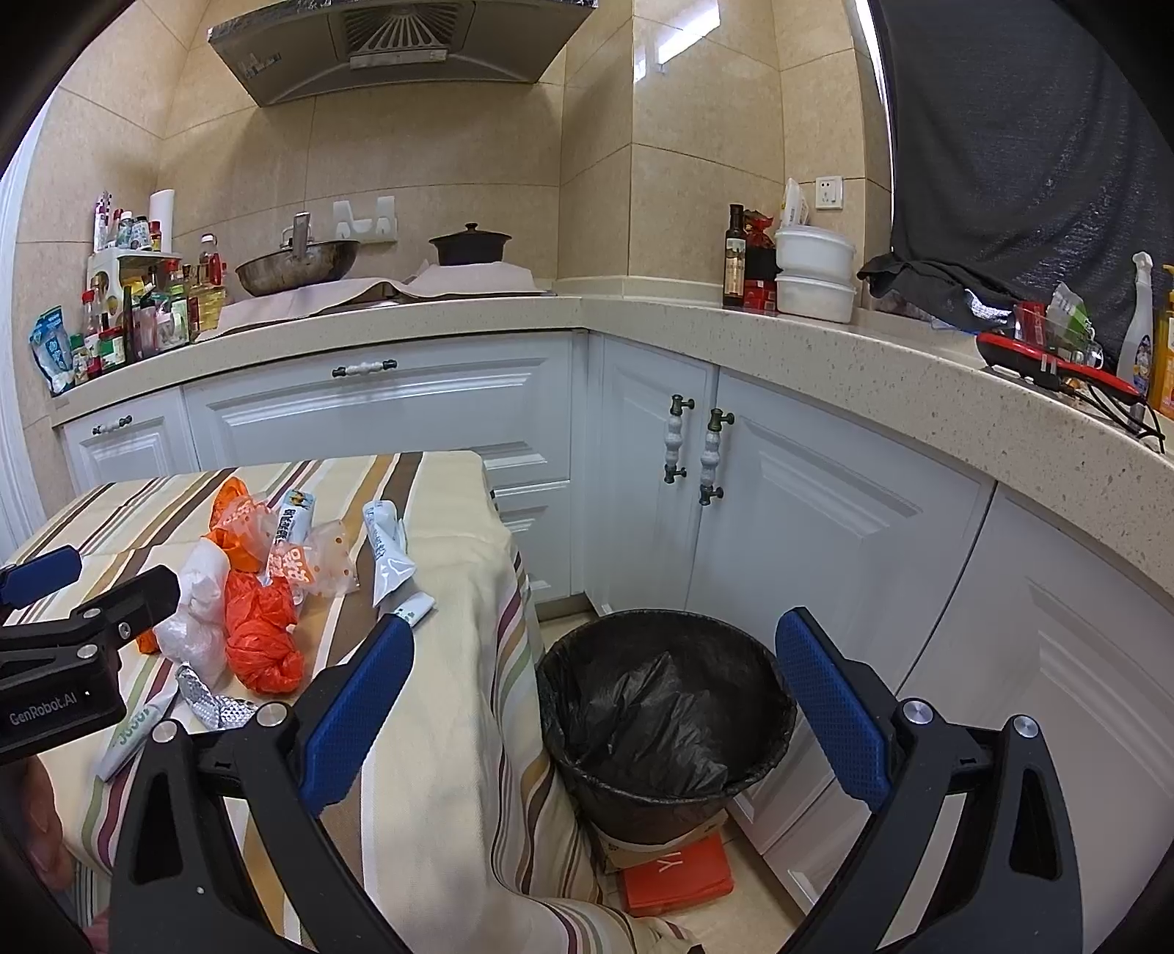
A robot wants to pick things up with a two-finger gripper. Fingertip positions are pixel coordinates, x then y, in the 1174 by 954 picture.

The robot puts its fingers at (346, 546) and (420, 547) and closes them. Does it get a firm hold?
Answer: Yes

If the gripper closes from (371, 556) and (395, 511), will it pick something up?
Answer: No

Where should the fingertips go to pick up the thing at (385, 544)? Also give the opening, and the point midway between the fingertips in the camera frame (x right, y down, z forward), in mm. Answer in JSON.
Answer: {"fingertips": [[349, 550], [428, 565]], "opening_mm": 74, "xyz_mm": [-155, 48, 309]}

